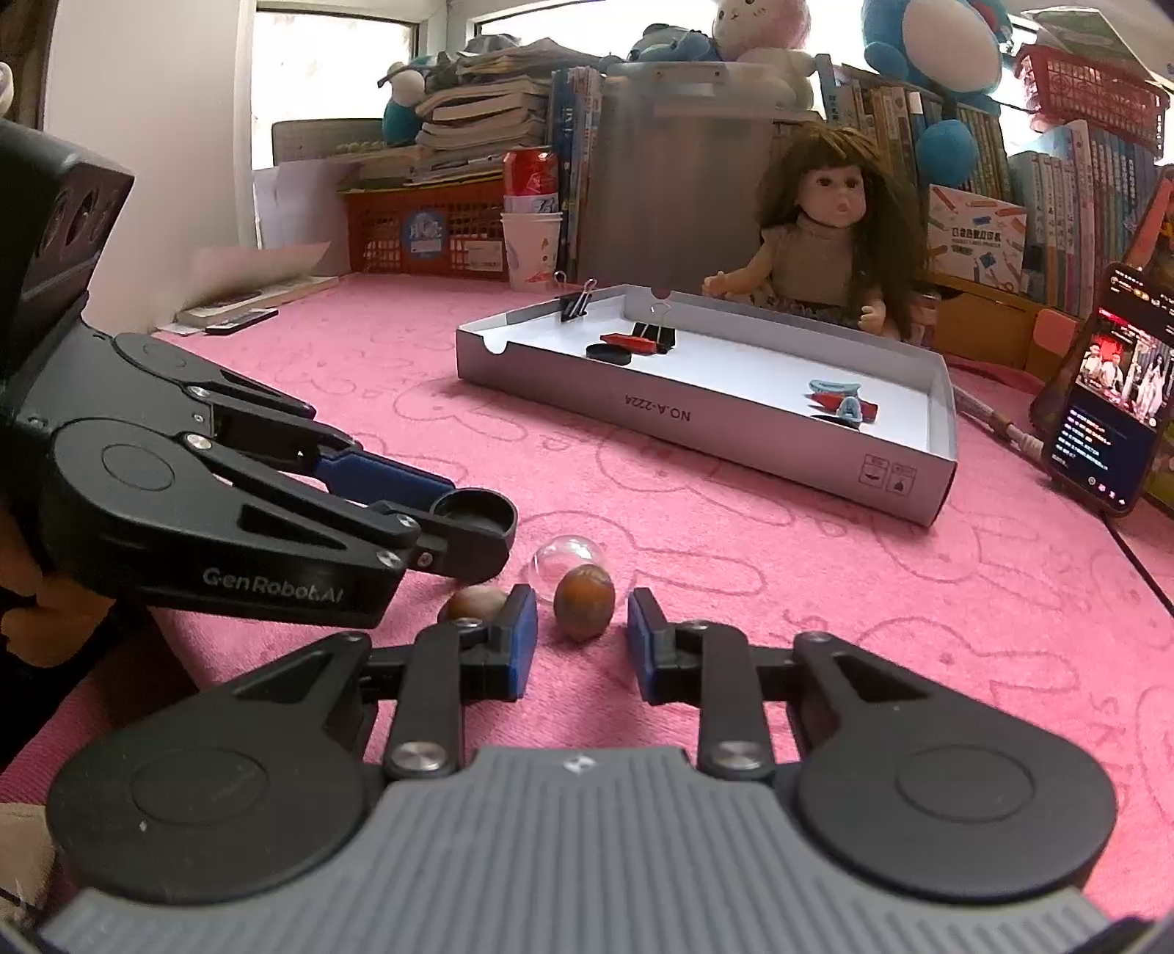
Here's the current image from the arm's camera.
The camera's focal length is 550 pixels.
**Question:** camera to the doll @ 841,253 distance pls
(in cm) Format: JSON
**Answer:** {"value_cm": 45.1}

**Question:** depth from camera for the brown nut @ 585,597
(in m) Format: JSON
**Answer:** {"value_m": 0.161}

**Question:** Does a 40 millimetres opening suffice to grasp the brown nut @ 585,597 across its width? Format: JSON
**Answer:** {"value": true}

